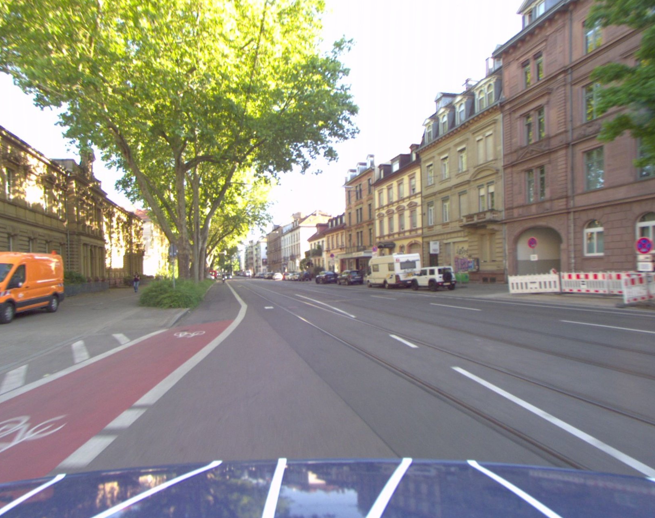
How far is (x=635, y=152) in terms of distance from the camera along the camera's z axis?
2054 centimetres

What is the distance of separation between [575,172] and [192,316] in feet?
74.1

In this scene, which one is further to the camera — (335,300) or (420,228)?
(420,228)

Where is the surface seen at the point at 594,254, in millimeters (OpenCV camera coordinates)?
(14582, -189, 22603)

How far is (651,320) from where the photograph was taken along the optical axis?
39.1 feet

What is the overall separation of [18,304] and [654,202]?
2737cm

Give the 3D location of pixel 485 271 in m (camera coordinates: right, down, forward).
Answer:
(11.70, 1.06, 29.70)

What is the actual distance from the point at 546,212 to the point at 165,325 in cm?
2350

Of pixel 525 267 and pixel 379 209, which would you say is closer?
pixel 525 267

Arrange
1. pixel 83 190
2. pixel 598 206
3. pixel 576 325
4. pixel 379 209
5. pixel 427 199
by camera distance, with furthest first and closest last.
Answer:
pixel 379 209 → pixel 427 199 → pixel 83 190 → pixel 598 206 → pixel 576 325

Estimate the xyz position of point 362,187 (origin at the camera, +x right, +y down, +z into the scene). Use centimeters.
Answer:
(443, -981, 5253)

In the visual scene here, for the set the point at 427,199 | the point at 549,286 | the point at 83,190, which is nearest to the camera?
the point at 549,286

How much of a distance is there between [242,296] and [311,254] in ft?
161

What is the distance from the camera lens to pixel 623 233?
20.8 meters

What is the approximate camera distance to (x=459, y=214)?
32863mm

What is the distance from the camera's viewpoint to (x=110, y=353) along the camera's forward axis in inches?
301

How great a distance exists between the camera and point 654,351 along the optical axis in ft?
25.2

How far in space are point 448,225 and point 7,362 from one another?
32672mm

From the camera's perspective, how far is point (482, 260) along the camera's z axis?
99.8 feet

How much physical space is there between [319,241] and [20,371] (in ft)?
221

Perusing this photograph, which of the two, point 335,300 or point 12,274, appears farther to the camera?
point 335,300

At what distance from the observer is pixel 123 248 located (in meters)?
46.4

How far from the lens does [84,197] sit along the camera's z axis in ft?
103
